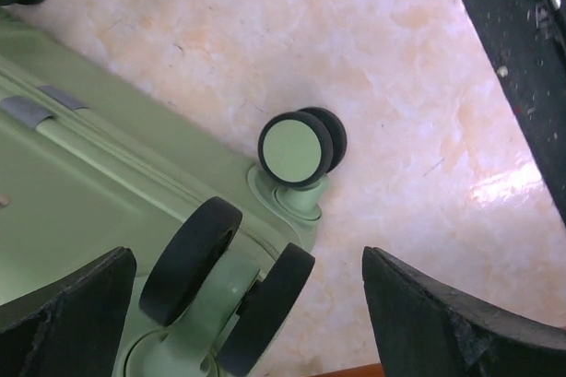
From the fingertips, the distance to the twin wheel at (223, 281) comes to 13 millimetres.
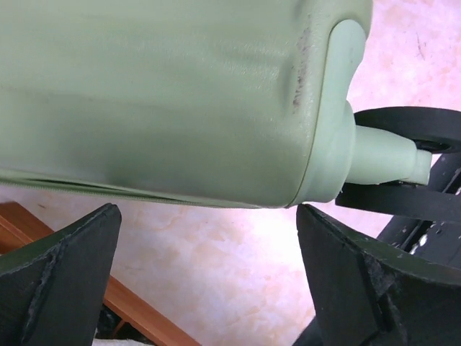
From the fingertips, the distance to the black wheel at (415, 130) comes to 100 millimetres.
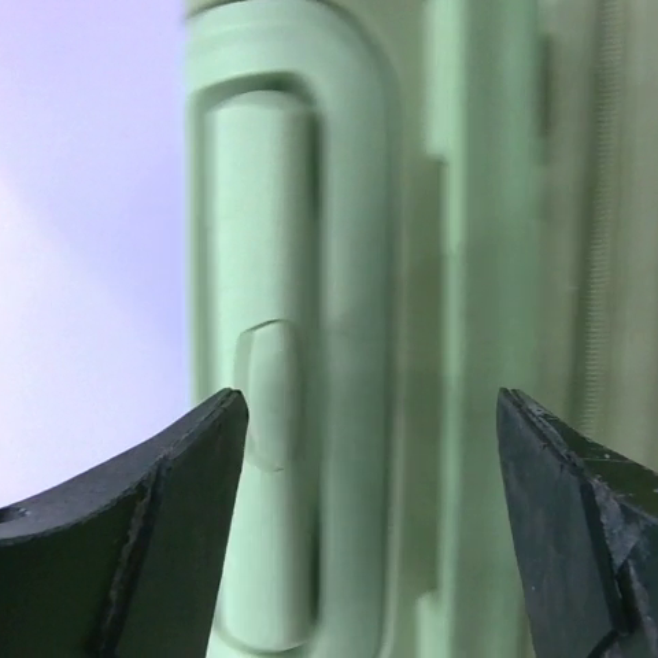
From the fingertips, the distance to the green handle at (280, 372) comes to 28 millimetres.
